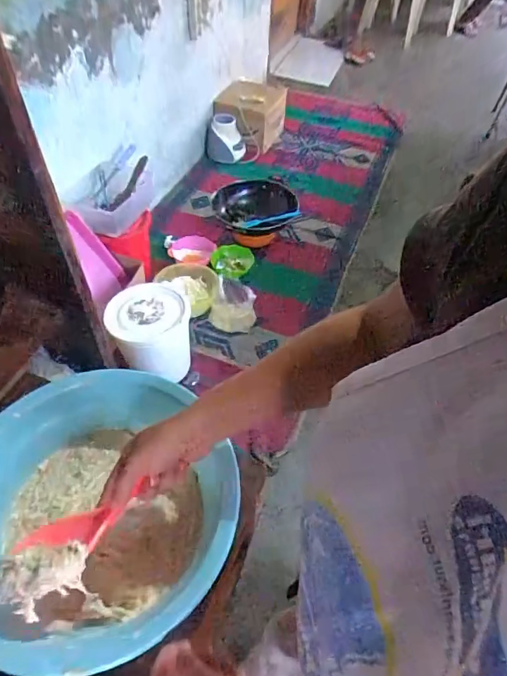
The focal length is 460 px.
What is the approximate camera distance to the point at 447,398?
0.21 metres

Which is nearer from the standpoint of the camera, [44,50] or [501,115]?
[44,50]

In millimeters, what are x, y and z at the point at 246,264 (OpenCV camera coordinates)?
(-27, -292, 1816)

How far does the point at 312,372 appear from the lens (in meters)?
0.44

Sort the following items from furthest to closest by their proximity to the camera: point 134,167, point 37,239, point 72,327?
point 134,167, point 72,327, point 37,239

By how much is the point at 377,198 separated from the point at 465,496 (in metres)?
2.41

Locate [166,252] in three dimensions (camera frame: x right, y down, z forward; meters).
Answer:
(-0.349, -0.343, 1.834)

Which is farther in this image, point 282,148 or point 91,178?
point 282,148

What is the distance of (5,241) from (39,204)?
0.447ft

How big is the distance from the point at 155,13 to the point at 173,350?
1.32 metres

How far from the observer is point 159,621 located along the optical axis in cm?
40.0

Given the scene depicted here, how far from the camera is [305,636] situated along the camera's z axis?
0.29 meters

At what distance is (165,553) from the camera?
488 mm

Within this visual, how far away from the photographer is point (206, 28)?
2266mm

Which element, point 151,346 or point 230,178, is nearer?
point 151,346

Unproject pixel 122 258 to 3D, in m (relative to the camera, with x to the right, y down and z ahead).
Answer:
(-0.466, -0.283, 1.632)

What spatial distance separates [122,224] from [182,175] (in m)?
0.60

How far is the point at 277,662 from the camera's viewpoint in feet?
1.43

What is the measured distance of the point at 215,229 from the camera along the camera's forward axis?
75.14 inches

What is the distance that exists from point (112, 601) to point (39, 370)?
2.292 feet

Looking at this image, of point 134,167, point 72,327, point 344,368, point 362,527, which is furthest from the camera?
point 134,167

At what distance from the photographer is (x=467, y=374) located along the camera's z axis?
203 millimetres

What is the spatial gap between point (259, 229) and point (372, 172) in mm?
997
